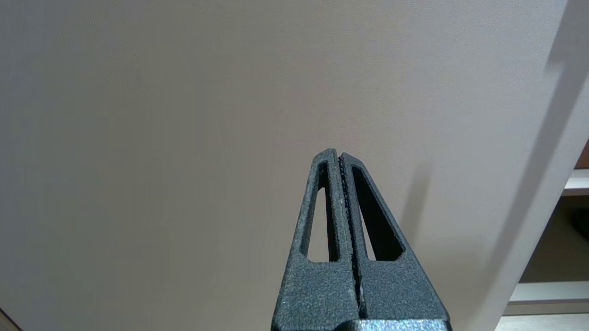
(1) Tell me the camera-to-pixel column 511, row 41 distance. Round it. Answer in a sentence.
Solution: Seen from the camera, pixel column 511, row 41 lies at a depth of 37 cm.
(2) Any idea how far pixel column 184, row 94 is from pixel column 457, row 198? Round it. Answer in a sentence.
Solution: The real-world distance between pixel column 184, row 94 and pixel column 457, row 198 is approximately 40 cm.
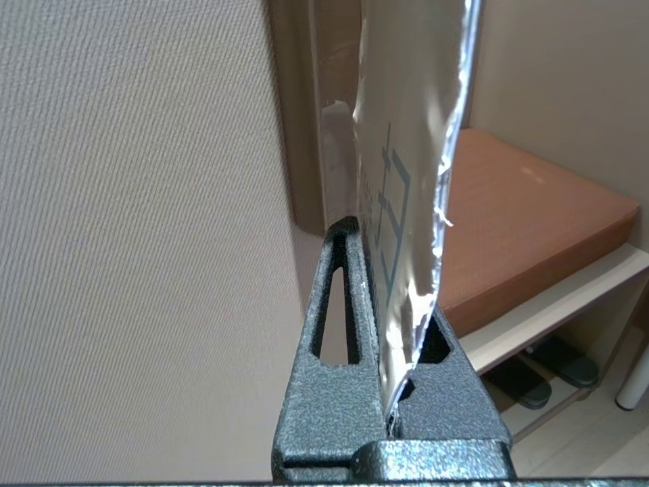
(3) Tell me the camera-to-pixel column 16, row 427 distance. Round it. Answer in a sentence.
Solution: Seen from the camera, pixel column 16, row 427 lies at a depth of 17 cm.
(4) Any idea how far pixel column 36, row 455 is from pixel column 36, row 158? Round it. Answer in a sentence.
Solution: The real-world distance between pixel column 36, row 455 and pixel column 36, row 158 is approximately 13 cm.
